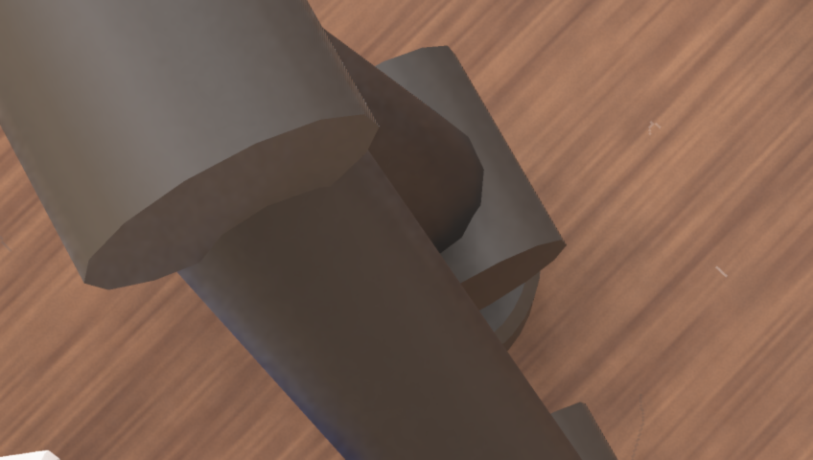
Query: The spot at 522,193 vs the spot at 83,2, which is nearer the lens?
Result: spot at 83,2
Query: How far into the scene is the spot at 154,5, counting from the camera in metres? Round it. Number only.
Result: 0.35
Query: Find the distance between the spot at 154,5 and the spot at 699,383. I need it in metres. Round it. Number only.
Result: 0.37
